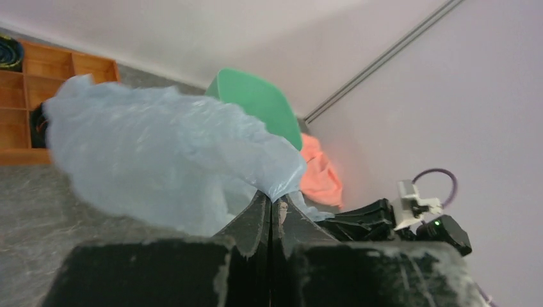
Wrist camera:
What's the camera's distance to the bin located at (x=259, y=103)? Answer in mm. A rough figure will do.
712 millimetres.
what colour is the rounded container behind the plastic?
green
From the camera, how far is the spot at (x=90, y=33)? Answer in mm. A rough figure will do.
684 millimetres.
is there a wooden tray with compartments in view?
yes, at the left
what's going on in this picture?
a dark gripper is holding up a pale, see-through plastic bag or sheet, with a wooden tray, a rounded container and some crumpled material behind it on a grey floor near a white wall.
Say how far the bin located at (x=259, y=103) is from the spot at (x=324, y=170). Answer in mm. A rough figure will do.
437 millimetres.
